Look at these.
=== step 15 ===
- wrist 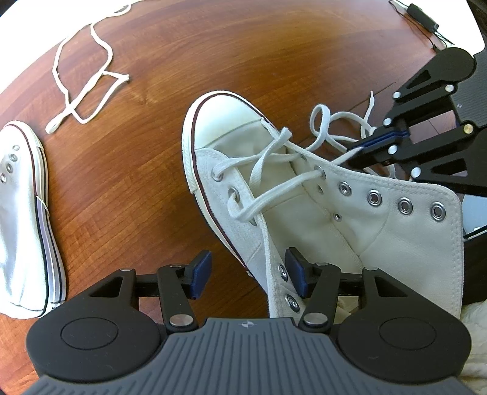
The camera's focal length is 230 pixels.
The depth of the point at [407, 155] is 5in.
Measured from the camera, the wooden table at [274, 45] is 11in away.
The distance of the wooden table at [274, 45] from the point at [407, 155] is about 10in.
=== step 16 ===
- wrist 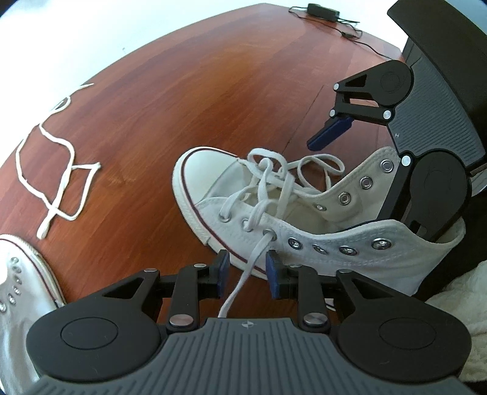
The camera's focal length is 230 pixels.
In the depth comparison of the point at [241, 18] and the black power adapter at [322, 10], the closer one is the point at [241, 18].
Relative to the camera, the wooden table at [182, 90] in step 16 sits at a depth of 13in.
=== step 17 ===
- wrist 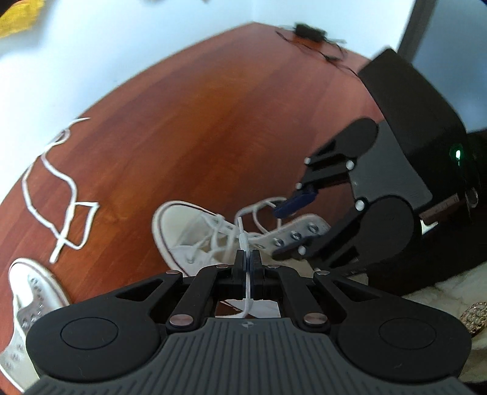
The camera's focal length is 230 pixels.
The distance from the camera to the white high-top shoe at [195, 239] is 10in.
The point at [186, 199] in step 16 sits 8in from the camera.
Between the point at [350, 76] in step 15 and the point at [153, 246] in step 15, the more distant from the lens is the point at [350, 76] in step 15.
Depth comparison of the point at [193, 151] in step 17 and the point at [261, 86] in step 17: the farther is the point at [261, 86] in step 17.
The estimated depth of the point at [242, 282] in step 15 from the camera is 7in.
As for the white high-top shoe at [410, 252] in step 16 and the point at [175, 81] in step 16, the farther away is the point at [175, 81] in step 16.
